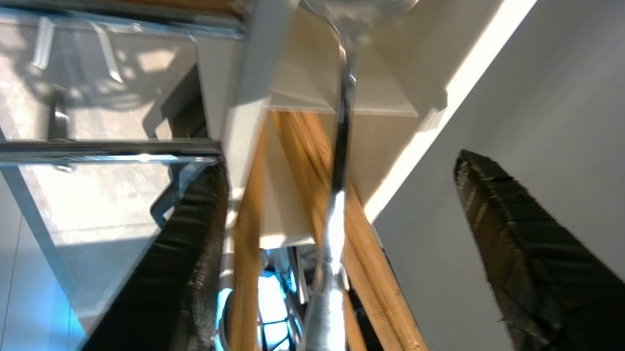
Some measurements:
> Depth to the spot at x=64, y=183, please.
87.3 centimeters
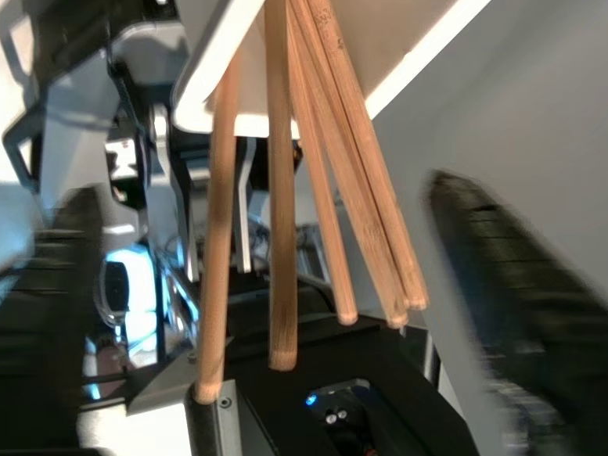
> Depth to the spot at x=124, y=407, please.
40.8 centimeters
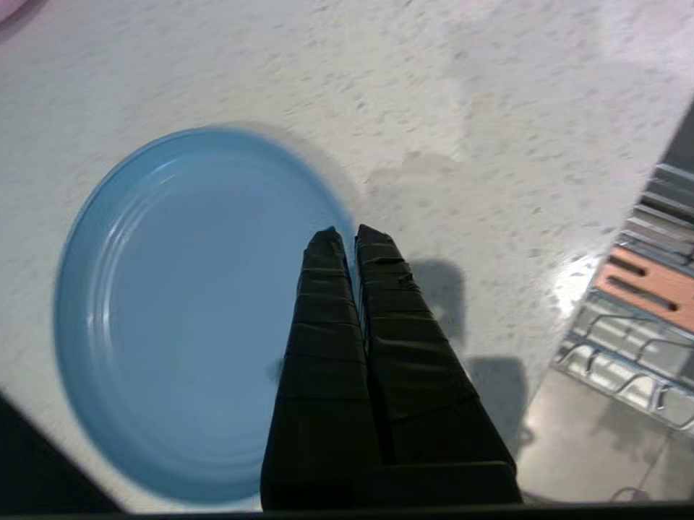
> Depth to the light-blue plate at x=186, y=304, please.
24.7 centimeters
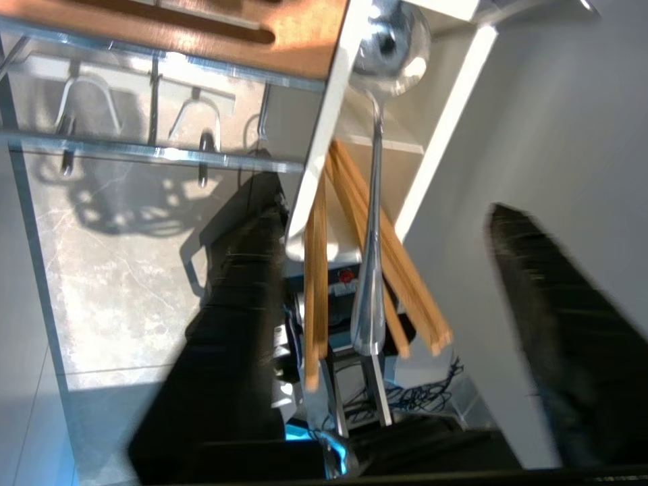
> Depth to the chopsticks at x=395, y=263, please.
27.5 centimeters
